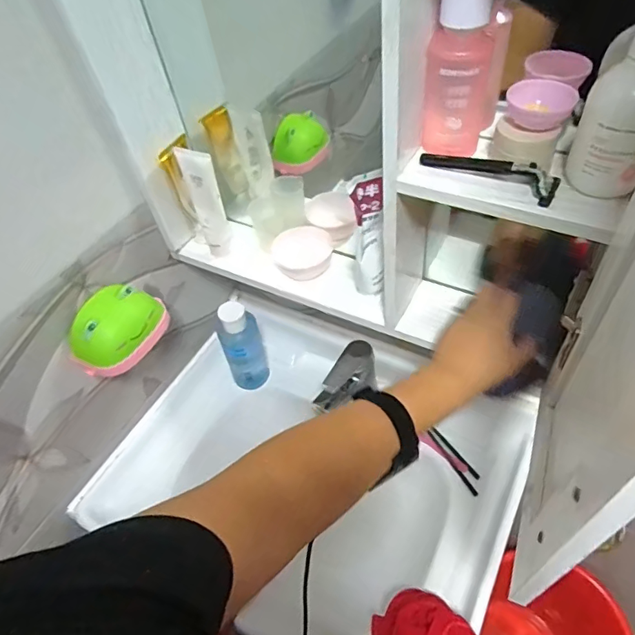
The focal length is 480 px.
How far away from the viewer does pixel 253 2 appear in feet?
2.540

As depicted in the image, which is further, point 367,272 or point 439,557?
point 439,557

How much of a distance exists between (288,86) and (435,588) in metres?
0.877

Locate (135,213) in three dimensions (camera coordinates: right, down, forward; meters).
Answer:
(-0.251, -0.145, 0.685)

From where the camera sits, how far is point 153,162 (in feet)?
2.218

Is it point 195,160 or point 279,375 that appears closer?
point 195,160

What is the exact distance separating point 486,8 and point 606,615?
1.231 metres

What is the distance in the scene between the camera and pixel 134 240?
69.3 cm

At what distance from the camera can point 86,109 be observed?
581 mm

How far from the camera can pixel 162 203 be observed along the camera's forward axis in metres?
0.715

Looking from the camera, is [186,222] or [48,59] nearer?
[48,59]

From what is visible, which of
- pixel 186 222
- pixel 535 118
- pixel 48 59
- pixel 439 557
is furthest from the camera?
pixel 186 222

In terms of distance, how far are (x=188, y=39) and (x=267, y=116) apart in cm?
24.7

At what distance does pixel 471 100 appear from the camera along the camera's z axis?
0.420m

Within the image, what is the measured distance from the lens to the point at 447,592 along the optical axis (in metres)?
0.655

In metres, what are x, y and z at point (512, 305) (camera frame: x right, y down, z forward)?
(0.217, -0.013, 0.525)

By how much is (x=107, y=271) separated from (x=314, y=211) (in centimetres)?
30.7

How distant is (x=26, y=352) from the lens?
605mm

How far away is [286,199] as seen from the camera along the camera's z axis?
2.368ft

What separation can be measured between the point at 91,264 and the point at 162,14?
325 mm

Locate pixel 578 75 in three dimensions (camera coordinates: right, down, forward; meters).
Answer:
(0.241, -0.223, 0.432)

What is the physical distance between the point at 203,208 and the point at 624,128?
0.523 meters

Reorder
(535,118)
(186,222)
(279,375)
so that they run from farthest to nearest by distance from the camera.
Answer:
(279,375)
(186,222)
(535,118)
